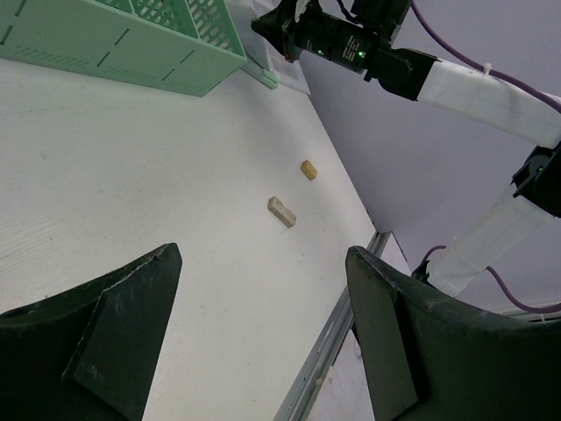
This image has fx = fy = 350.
In 3D, how far are the fingertips from the small white block in cm?
Answer:
About 36.6 cm.
